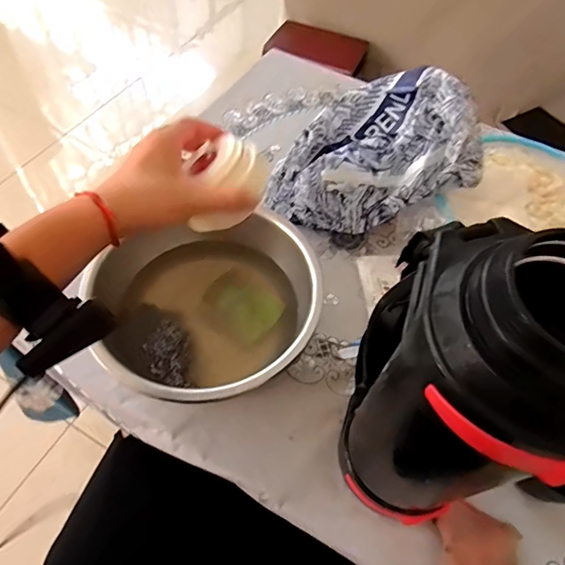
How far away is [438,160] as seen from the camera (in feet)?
2.037

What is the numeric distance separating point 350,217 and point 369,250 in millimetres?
78

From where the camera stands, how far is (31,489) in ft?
3.322

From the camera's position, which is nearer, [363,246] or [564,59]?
[363,246]

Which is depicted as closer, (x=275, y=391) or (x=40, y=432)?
(x=275, y=391)

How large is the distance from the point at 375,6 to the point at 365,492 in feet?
4.971

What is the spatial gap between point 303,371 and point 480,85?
1.345 m

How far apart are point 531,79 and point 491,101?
0.127m

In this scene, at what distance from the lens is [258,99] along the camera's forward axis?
3.036ft

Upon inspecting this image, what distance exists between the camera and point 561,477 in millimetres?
235

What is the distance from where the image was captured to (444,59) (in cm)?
147.9

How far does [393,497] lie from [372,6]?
60.19 inches

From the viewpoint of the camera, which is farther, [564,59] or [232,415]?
[564,59]

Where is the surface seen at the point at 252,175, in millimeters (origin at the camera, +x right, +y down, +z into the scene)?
(-26, -92, 380)

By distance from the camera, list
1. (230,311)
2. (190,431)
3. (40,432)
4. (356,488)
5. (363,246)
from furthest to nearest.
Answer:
(40,432)
(363,246)
(230,311)
(190,431)
(356,488)

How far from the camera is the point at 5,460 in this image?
100.0 centimetres

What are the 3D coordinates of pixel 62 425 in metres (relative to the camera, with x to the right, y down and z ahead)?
(-0.532, 0.346, 1.066)

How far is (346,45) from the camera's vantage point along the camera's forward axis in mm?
1599

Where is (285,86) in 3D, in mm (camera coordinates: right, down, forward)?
(6, -422, 949)

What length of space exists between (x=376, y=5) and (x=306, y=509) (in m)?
1.536

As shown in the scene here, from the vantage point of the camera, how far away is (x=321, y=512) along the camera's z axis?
516 mm

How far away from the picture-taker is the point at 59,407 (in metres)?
0.842

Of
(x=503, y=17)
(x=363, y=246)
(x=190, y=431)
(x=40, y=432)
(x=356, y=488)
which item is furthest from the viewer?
(x=503, y=17)
